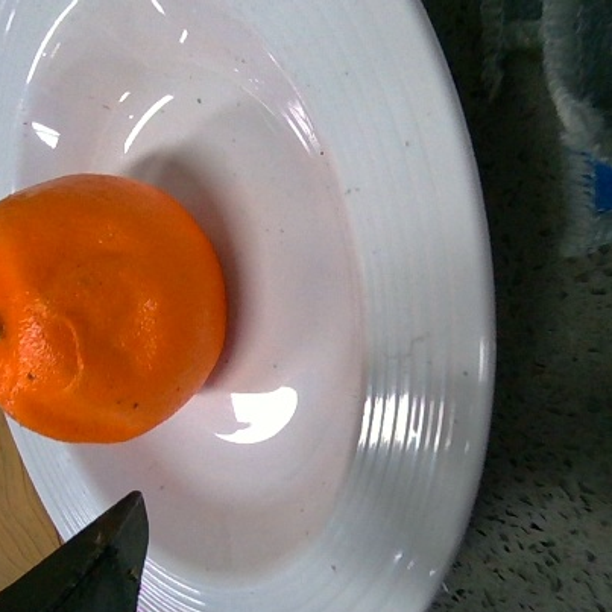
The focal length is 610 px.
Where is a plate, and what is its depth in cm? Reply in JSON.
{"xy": [310, 486], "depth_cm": 15.8}
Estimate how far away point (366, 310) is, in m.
0.11
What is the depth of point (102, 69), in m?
0.18
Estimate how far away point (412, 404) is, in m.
0.11
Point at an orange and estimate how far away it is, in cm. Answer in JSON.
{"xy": [91, 281], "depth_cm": 14.1}
